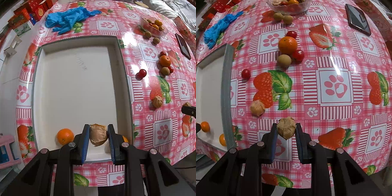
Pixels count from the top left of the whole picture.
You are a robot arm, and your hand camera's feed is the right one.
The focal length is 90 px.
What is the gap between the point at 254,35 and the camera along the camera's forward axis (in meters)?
0.200

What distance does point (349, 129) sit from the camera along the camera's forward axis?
15.9cm

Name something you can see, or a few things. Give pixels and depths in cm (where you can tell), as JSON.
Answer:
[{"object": "tablecloth", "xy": [333, 105], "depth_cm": 16.7}, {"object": "lone cherry tomato", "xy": [246, 73], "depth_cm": 17.8}, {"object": "blue glove", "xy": [218, 28]}, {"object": "phone", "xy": [357, 19]}, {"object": "tan round fruit", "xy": [284, 60], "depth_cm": 16.3}]

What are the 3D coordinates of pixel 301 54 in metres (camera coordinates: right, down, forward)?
(0.016, -0.082, 0.162)

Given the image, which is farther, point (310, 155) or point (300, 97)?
point (300, 97)

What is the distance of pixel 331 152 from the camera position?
0.069 m

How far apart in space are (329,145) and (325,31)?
259 millimetres

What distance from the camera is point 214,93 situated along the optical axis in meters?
0.204

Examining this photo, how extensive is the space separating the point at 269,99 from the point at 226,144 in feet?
0.503

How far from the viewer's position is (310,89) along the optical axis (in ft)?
0.574

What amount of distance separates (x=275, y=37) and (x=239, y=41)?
4.69 inches

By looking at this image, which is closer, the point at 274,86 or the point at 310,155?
the point at 310,155

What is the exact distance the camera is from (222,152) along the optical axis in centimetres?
19.6

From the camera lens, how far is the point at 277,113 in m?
0.180

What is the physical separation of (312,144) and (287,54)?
6.47 inches

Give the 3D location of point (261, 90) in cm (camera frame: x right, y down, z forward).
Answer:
(-6.9, -1.6, 18.7)

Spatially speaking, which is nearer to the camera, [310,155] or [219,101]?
[310,155]

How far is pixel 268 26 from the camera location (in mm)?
196
